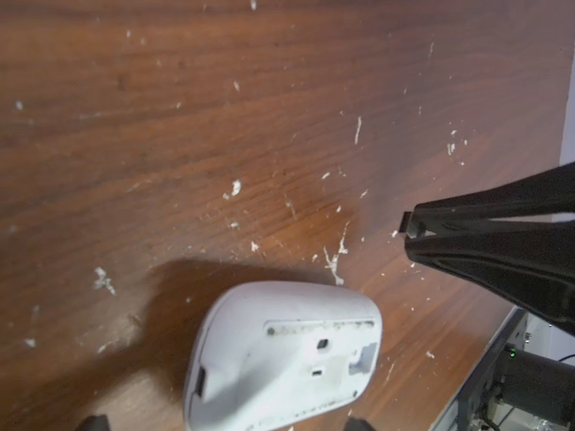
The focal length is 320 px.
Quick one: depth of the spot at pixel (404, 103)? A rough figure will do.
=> About 21 cm.
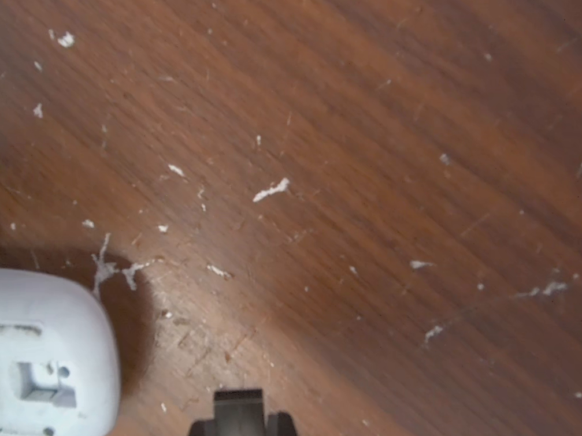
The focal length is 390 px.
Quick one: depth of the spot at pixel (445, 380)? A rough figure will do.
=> About 13 cm.
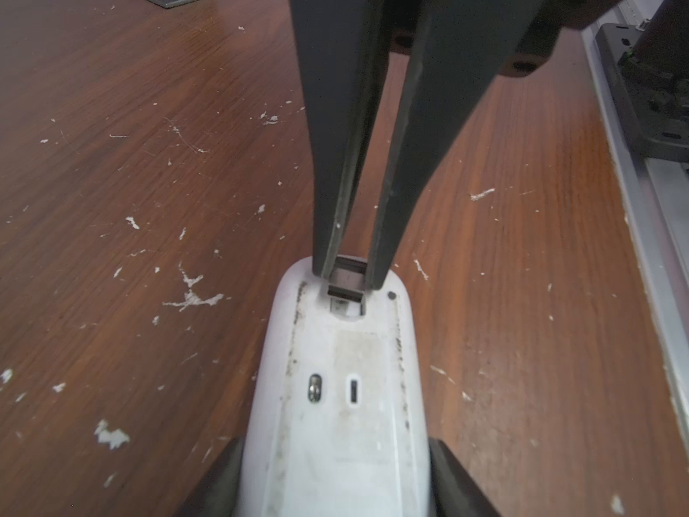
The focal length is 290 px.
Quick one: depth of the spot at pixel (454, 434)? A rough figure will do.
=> About 11 cm.
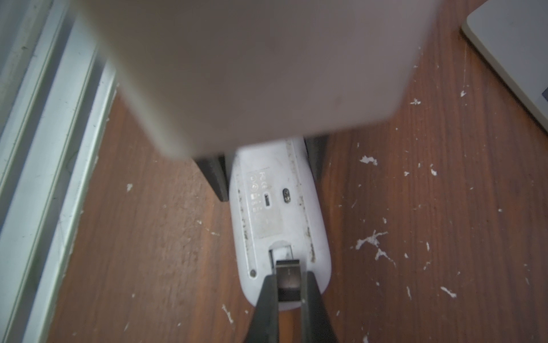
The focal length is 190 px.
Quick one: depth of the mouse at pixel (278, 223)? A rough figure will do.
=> About 10 cm.
